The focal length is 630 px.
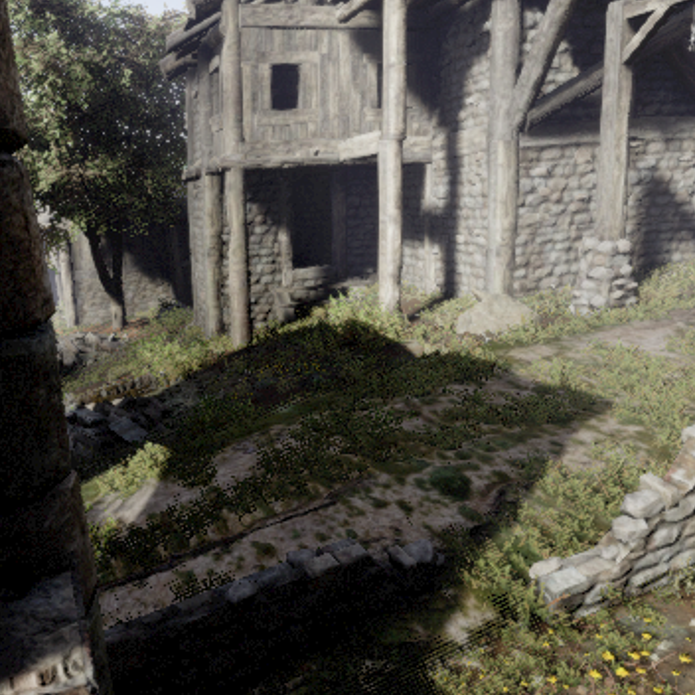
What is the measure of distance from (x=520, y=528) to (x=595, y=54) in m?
11.1

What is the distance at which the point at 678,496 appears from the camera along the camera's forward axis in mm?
4298

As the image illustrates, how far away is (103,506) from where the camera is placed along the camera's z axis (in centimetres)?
650

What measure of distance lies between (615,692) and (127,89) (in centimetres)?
2147

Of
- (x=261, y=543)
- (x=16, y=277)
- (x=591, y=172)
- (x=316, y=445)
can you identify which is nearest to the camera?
(x=16, y=277)

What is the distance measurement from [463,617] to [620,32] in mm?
9403

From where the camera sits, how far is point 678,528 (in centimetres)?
443

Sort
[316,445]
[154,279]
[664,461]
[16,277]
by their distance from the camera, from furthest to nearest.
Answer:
[154,279] > [316,445] > [664,461] > [16,277]

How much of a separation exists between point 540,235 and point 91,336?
15.3 m

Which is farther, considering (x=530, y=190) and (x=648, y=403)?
(x=530, y=190)

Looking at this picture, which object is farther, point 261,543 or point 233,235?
point 233,235

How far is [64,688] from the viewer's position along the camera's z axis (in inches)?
67.8

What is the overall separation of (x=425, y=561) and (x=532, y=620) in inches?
31.6

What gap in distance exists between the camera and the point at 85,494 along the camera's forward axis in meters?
7.08

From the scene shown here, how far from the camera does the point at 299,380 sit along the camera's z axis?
10513 mm

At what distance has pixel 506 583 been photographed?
14.7 ft

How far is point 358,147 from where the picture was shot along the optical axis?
13.0 m

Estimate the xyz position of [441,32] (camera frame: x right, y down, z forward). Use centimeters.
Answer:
(194, -681, 1404)

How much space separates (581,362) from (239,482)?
4.62 metres

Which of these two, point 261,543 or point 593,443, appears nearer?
point 261,543

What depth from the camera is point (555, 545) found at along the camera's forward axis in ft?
15.8

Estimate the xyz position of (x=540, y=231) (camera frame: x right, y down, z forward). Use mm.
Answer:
(3717, -2282, 13088)

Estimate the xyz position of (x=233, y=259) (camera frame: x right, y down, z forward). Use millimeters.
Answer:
(-2528, -1914, 13585)
